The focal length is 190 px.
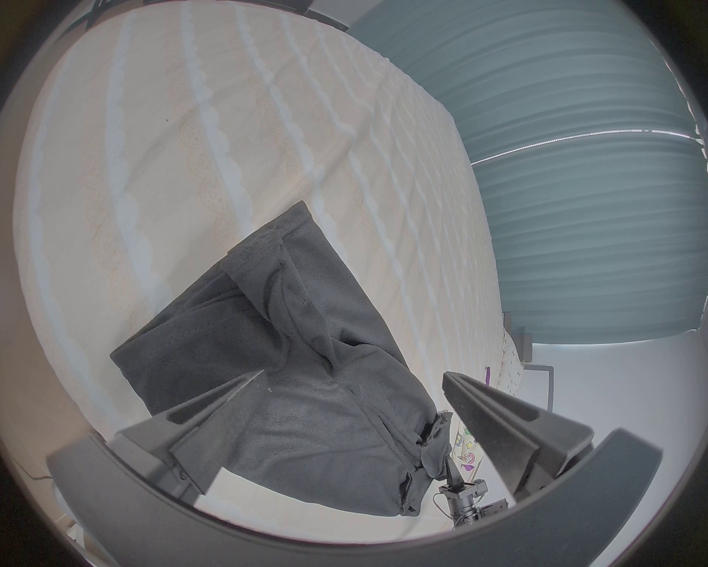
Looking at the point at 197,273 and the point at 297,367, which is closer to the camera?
the point at 197,273

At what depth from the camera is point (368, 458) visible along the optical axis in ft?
0.56

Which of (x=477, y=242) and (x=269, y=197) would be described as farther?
(x=477, y=242)

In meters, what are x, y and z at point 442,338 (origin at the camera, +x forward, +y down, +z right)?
(0.352, 0.109, 0.176)

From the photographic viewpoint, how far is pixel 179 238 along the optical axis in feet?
0.31

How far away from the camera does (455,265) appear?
0.43 meters

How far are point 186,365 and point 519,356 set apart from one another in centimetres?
206.5

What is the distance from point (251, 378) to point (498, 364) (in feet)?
4.65

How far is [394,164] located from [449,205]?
0.25 m

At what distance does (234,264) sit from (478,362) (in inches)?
30.49

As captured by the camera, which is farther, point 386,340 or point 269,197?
point 386,340

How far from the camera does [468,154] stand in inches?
43.41

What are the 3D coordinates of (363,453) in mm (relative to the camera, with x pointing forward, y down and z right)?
(169, 188, 10)

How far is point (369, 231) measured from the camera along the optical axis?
0.22 meters

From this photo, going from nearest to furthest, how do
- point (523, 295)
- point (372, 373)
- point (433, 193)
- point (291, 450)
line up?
point (291, 450) < point (372, 373) < point (433, 193) < point (523, 295)

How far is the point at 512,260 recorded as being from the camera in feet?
4.16

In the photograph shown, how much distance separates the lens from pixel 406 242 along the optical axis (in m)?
0.28

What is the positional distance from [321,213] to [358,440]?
0.23 meters

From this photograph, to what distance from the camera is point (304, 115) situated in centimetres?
16.3

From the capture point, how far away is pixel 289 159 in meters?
0.15

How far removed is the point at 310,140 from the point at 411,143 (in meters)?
0.28

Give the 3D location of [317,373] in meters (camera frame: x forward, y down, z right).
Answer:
(0.148, 0.074, -0.030)

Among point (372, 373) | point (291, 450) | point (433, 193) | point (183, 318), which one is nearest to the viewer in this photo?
point (183, 318)
